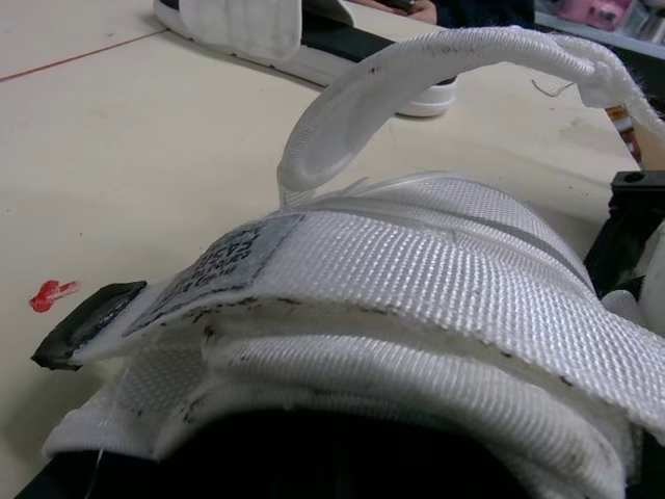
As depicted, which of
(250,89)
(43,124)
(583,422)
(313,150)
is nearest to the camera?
(583,422)

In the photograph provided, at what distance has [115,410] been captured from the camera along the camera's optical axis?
2.59 inches

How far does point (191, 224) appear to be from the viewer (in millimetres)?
149

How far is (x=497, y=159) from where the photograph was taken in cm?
26.2

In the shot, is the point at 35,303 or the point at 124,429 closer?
the point at 124,429

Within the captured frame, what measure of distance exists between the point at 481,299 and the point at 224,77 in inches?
9.97

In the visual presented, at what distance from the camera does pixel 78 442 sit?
6.3 centimetres

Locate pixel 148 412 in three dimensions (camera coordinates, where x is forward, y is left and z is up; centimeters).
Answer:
(6.5, 3.0, -2.6)

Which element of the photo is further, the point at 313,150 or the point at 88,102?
the point at 88,102

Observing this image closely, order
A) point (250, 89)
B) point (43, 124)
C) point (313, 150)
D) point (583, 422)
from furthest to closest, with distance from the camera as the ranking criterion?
point (250, 89)
point (43, 124)
point (313, 150)
point (583, 422)

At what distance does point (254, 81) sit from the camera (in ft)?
0.879

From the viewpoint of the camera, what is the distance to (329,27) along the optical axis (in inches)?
12.32

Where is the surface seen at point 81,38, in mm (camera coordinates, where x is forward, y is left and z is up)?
(259, 163, 135)

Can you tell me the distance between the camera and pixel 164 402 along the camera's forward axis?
66 millimetres

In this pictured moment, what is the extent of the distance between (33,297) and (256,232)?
86 mm

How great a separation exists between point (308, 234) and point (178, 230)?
0.097 metres

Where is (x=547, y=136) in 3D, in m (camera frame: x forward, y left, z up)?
(0.317, -0.166, 0.087)

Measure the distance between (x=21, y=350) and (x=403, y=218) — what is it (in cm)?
9.9

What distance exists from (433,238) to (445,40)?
0.038 m

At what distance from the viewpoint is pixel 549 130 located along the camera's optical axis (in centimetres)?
32.9

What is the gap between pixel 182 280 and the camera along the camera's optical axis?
7.6 cm

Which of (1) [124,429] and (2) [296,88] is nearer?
(1) [124,429]

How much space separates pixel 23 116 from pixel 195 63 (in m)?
0.120
